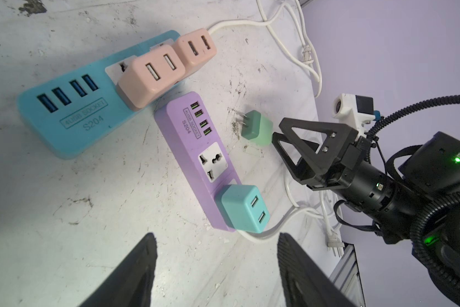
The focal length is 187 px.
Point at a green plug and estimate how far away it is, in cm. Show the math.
Location: (256, 128)
Edge pixels: (242, 125), (272, 130)
Size in the image = √((272 − 242)² + (130 − 125)²) = 30 px
True size ≈ 5.1 cm
Distance = focal length × true size ÷ size in the image = 187 × 5.1 ÷ 30 = 31.8 cm
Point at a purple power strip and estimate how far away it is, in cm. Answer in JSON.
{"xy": [188, 147], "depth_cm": 19.9}
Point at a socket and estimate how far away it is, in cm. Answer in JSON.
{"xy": [213, 161], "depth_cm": 22.3}
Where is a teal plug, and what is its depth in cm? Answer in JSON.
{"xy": [244, 207], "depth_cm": 17.9}
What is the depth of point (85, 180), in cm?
16.1
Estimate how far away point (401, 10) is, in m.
0.456
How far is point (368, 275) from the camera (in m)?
0.531
